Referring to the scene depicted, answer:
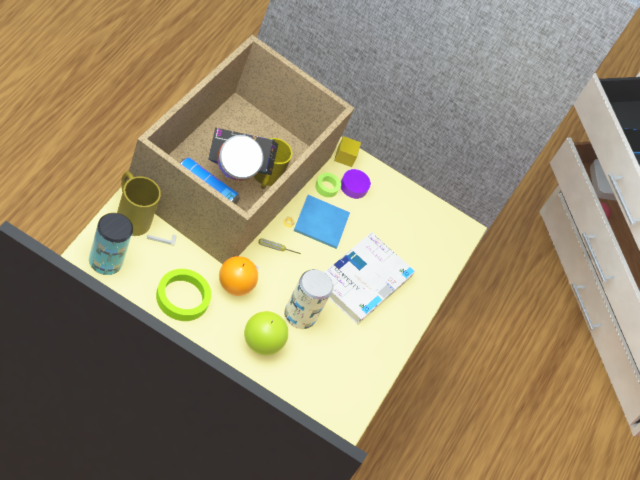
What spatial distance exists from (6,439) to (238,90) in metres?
0.863

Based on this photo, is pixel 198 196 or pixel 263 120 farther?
pixel 263 120

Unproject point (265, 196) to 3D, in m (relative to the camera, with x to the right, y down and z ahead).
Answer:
(-0.102, -0.082, 2.601)

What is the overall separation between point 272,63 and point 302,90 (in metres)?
0.082

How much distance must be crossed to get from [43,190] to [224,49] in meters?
0.727

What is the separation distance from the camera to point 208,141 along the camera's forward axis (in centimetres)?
284.9

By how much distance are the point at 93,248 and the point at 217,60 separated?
139.6 cm

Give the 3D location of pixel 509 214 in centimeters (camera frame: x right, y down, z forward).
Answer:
(52.7, -7.1, 384.3)

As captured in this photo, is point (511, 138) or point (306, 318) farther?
point (511, 138)

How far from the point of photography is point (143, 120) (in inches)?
144.40

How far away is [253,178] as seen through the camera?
2829 millimetres

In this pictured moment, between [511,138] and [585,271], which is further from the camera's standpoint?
[585,271]

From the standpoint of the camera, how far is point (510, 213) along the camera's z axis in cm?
384.6

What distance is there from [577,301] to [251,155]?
1409 millimetres

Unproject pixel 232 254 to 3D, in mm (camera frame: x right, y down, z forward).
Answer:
(-168, 28, 2656)

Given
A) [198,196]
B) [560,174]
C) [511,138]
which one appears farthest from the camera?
[560,174]

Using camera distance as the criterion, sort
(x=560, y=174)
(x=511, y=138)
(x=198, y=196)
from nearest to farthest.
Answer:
1. (x=198, y=196)
2. (x=511, y=138)
3. (x=560, y=174)

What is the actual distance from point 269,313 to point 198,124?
48.9 centimetres

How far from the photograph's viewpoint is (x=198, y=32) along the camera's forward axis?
389.3 centimetres

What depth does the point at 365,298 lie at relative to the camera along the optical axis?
8.915 feet

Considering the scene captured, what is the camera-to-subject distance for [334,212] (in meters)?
2.831

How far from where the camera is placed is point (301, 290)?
8.444 feet

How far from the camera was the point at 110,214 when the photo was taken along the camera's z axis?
254.0 centimetres
